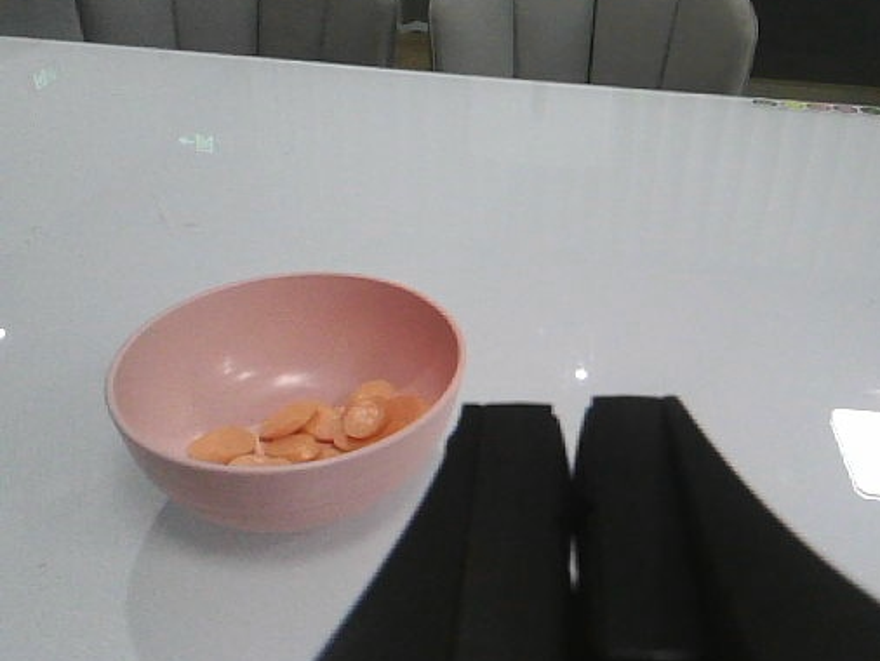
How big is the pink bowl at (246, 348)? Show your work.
Actual size: about 12.2 cm
Opposite edges: (108, 401), (453, 401)
Size in pixels = 453 - 108 = 345 px
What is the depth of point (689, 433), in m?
0.109
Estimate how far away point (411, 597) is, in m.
0.082
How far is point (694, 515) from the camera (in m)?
0.092
